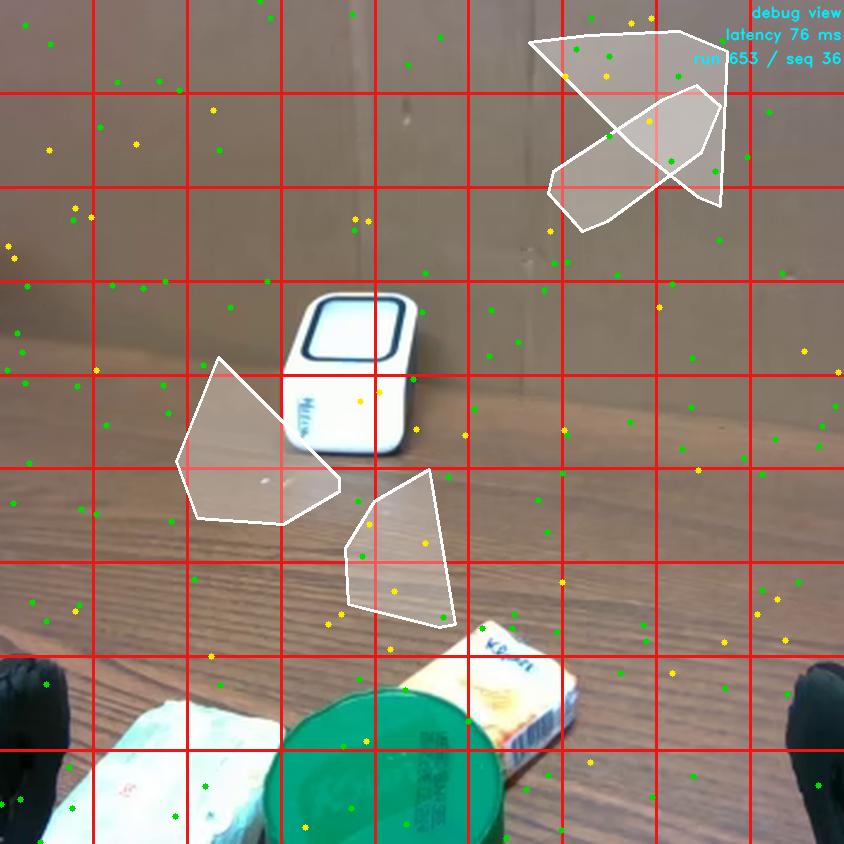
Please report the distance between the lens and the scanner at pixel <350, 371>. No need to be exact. 21 inches
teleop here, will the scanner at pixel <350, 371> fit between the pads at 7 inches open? yep
